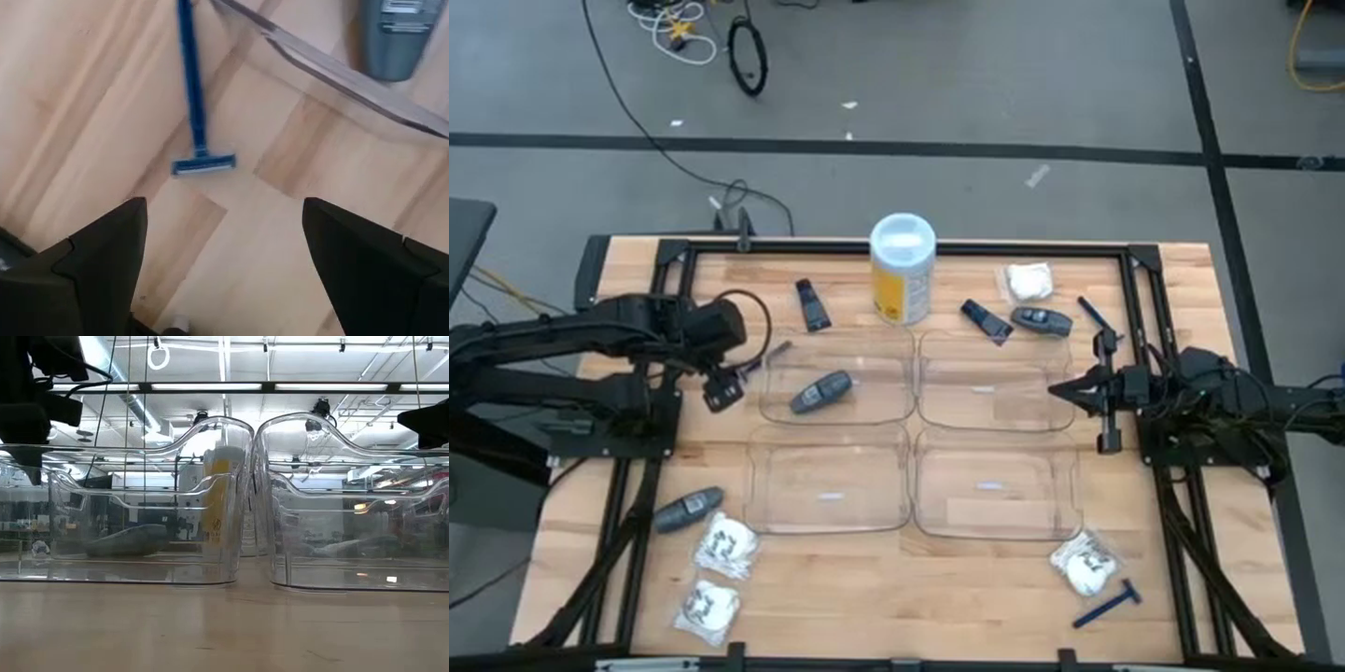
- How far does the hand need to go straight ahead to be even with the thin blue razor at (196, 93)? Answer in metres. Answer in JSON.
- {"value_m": 0.114}
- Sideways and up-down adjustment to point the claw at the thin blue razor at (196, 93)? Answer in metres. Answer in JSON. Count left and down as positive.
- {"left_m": 0.011, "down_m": -0.023}
